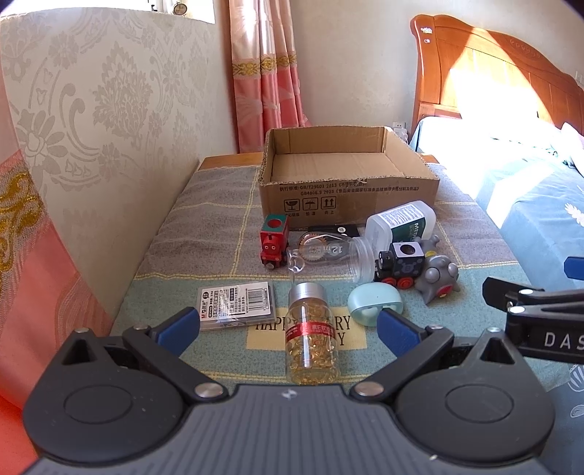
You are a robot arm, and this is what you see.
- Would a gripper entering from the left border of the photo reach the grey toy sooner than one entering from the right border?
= no
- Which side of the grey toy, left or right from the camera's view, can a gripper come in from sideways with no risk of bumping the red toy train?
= right
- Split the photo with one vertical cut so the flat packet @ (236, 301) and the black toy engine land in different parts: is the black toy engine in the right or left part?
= right
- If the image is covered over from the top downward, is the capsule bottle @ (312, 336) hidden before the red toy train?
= no
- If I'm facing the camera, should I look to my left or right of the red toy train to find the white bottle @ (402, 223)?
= left
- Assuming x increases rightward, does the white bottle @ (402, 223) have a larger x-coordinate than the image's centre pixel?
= yes
